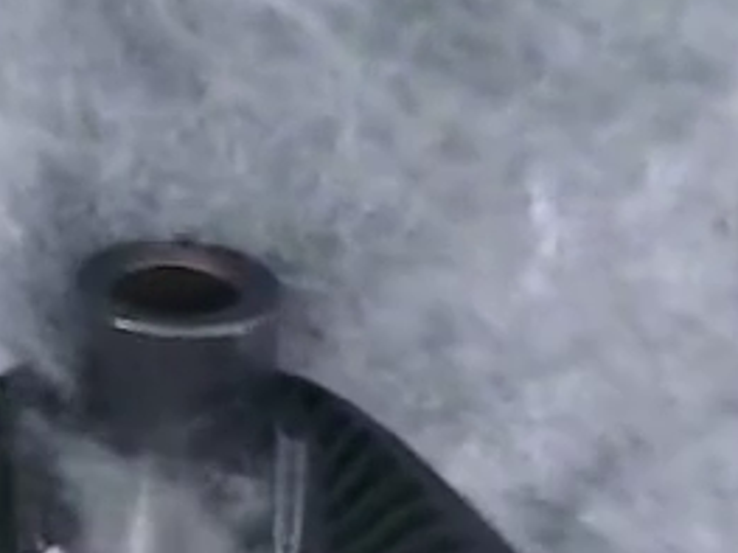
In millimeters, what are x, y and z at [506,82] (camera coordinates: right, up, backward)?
(11, 16, -107)

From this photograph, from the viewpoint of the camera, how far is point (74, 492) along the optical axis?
0.108m

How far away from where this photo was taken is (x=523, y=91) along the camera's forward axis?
0.107 meters

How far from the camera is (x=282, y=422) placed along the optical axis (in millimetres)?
112

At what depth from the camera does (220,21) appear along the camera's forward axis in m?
0.103

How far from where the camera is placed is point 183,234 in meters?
0.111

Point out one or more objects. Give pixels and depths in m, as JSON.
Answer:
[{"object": "black sleeve", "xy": [166, 366], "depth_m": 0.101}]

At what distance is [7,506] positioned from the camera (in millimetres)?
107

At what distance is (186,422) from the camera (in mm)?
104

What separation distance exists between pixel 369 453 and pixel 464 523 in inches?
0.43

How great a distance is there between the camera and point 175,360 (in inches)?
3.97

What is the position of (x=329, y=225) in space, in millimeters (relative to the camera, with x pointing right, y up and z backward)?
(-3, 4, -112)

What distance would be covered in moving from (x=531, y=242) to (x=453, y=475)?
26 millimetres

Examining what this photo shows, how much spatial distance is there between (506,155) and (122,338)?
0.119ft
